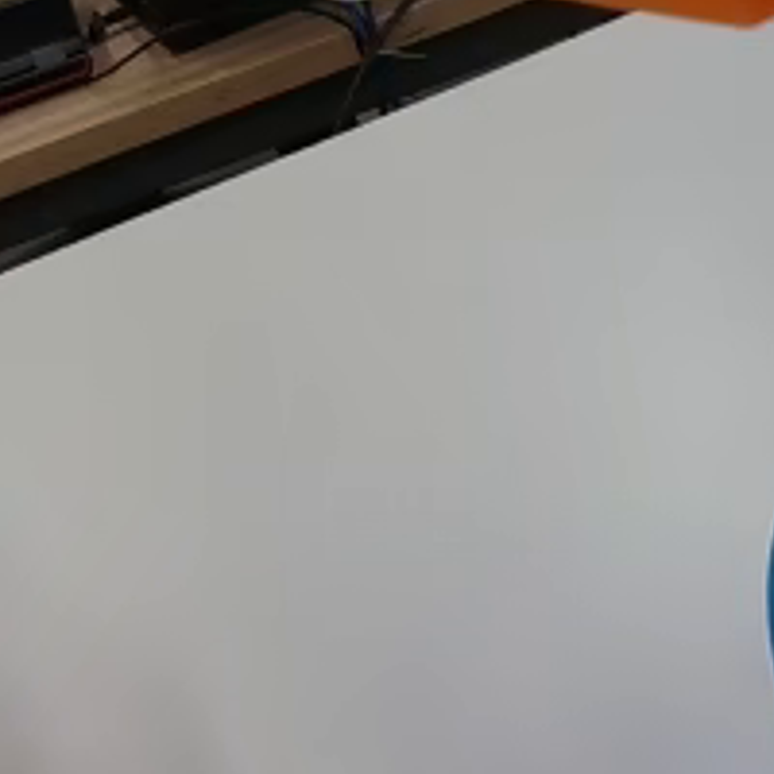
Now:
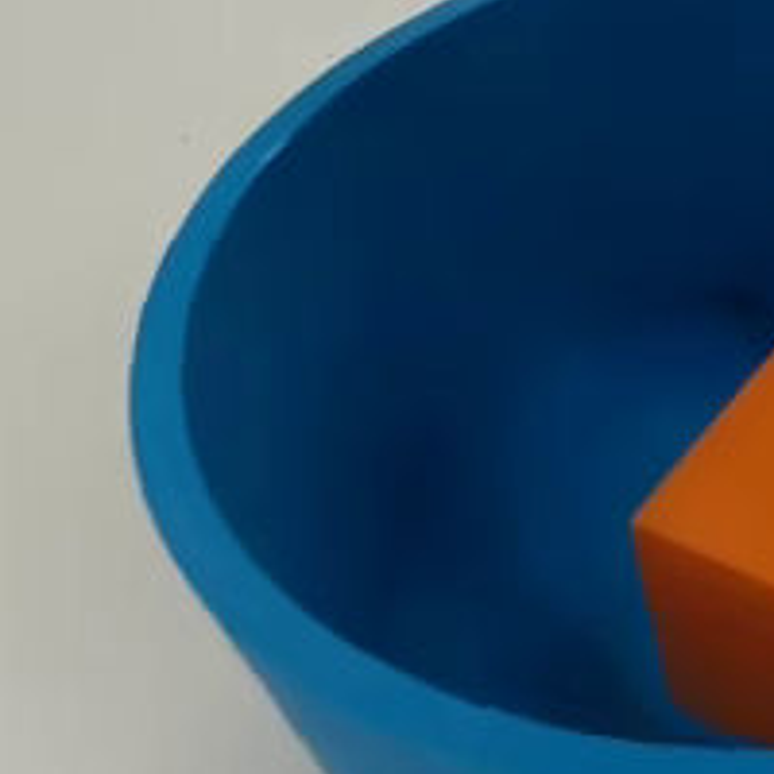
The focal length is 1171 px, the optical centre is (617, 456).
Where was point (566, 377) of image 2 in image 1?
out of view
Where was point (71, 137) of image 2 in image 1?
[423, 341]
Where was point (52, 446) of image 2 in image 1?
[457, 651]
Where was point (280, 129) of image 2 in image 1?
out of view
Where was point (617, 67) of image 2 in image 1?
out of view
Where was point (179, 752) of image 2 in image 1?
out of view
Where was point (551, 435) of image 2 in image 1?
out of view
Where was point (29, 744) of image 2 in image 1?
out of view
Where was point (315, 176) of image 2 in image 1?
out of view
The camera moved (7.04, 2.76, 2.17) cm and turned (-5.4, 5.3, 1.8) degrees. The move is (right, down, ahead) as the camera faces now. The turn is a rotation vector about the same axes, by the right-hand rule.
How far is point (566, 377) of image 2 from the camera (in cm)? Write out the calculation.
Same point in image 1: out of view, so can't triangulate
Depth by eye ≈ 24.2 cm
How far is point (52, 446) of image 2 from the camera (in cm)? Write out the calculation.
Same point in image 1: (457, 651)
Lens distortion: small
Corrected for the turn = (457, 651) rotated by (5.4, -5.3, -1.8) degrees = (352, 548)
Shift in x = 352 - 52 = 300 px
Pixels from centre = 352 - 617 = -265 px
Depth = (focal length * move right - pixels from centre * move ahead) / shift = (1171 * 7.04 - (-265) * 2.17) / 300 = (8243.84 - (-575.05)) / 300 = 8818.89 / 300 = 29.4 cm
